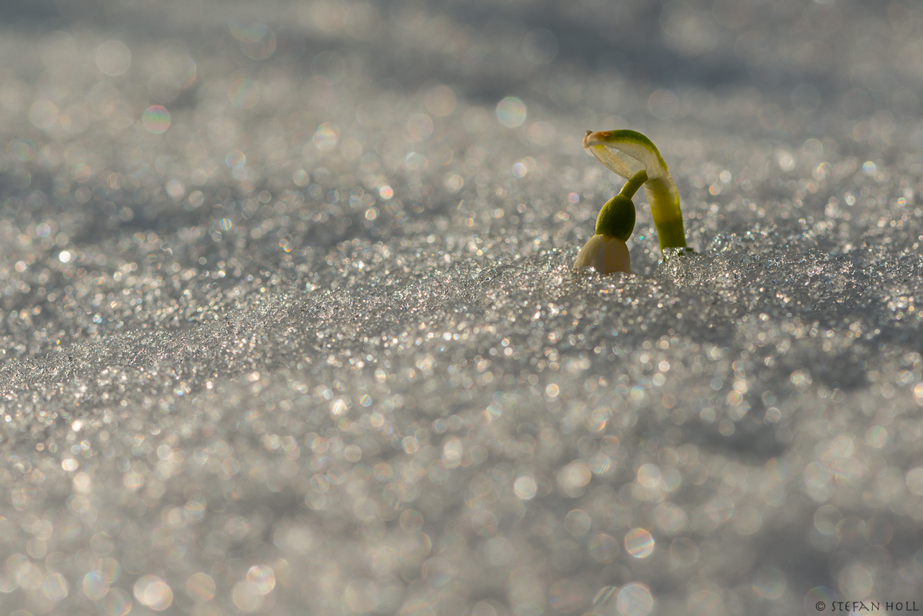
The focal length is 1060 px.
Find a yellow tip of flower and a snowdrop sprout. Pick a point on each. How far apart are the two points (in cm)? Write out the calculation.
Yellow tip of flower: pixel (604, 255), depth ≈ 17.9 cm
Snowdrop sprout: pixel (656, 181), depth ≈ 18.6 cm
Offset in the image plane ≈ 1.7 cm
Depth offset = 18.6 − 17.9 = 0.7 cm
Total distance = √(offset in the image plane² + depth offset²) = √(1.7² + 0.7²) = 1.8 cm
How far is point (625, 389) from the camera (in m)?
0.154
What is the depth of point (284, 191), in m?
0.237
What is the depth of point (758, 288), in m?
0.172
